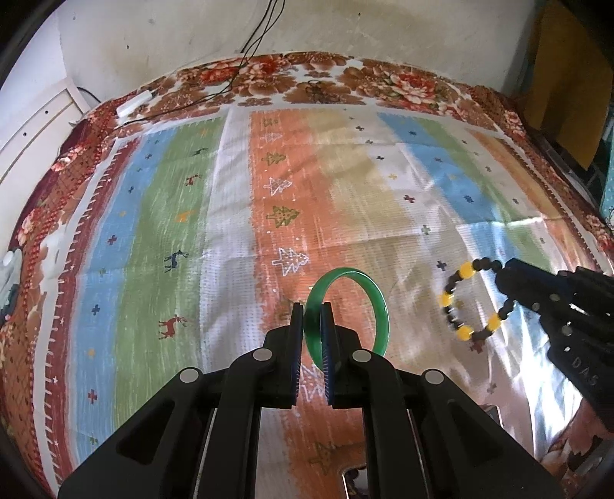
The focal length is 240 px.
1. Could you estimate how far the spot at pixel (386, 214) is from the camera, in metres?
0.315
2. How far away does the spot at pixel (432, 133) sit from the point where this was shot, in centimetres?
49.7
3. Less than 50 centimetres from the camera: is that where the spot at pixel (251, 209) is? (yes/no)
yes
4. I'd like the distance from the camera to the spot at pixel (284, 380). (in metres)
0.070
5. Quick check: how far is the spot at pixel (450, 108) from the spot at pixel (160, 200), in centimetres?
91.8
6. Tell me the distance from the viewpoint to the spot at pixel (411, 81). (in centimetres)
62.2
